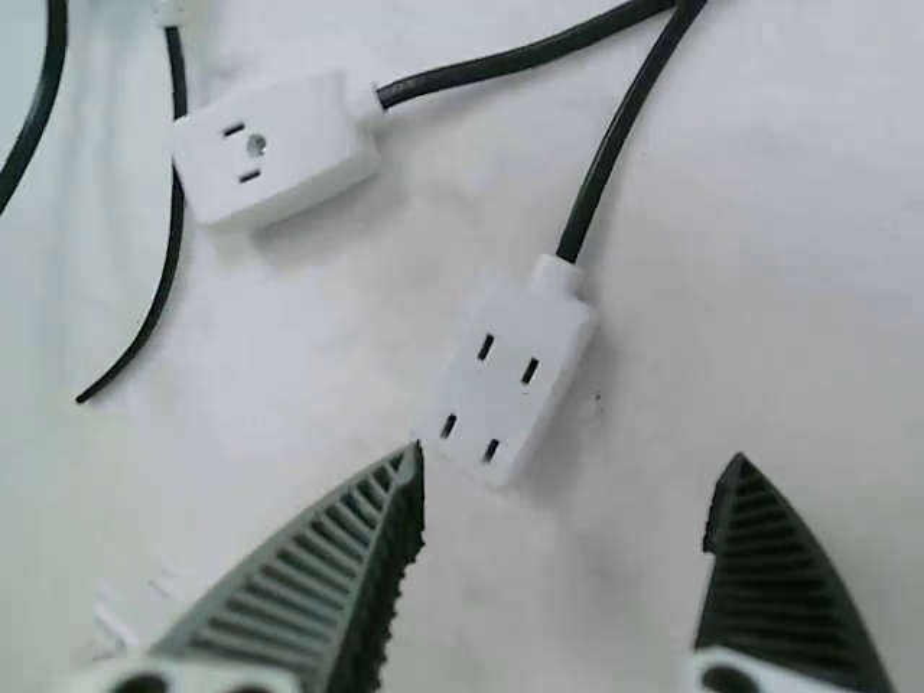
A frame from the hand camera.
- To grasp the white plug at (511, 371), what opening width is needed?
(A) 2.9 centimeters
(B) 1.1 centimeters
(C) 0.7 centimeters
(D) 1.8 centimeters
- A
- Can you estimate how long the white plug at (511, 371) is?
(A) 2.8 centimeters
(B) 6.0 centimeters
- B
